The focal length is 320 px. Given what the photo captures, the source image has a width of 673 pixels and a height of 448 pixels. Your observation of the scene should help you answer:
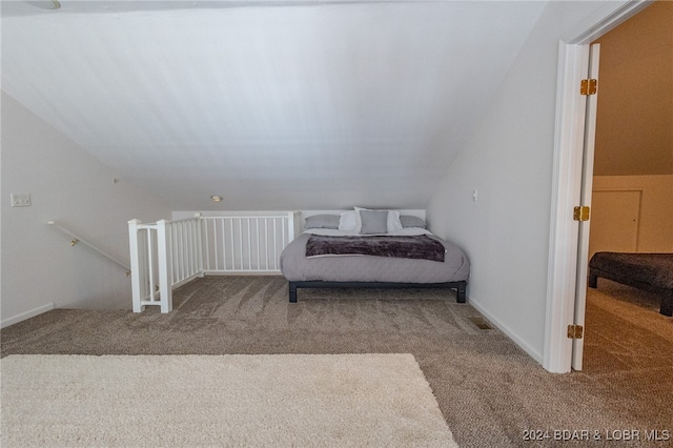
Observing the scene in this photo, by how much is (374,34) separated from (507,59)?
0.98 m

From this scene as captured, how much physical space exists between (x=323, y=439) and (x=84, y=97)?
315cm

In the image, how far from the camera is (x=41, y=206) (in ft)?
9.00

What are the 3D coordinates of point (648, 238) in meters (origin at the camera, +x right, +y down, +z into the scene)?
(4.04, 0.18, 4.16)

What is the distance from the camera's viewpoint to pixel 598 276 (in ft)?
11.4

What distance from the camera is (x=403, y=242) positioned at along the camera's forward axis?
318 cm

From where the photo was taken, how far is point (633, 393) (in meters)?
1.62

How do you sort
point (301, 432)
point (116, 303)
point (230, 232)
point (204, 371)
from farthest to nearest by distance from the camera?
point (230, 232) > point (116, 303) > point (204, 371) > point (301, 432)

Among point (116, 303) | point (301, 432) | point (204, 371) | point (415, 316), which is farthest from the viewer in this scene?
point (116, 303)

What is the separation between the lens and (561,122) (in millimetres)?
1727

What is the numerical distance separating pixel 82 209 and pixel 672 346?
4.94m

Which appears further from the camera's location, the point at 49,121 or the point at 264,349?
the point at 49,121

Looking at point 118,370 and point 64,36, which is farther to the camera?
point 64,36

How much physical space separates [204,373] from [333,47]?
2.26 m

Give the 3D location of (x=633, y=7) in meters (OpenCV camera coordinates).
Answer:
(1.28, -0.93, 1.38)

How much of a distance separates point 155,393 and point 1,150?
2289 millimetres

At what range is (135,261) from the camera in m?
2.79

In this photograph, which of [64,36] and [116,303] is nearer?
[64,36]

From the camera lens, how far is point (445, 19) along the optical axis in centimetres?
210

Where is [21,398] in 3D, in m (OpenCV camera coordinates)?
(-1.56, 0.86, 1.59)

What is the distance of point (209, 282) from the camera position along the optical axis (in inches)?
155

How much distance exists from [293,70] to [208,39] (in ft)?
2.01

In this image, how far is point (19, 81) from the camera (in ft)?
8.22
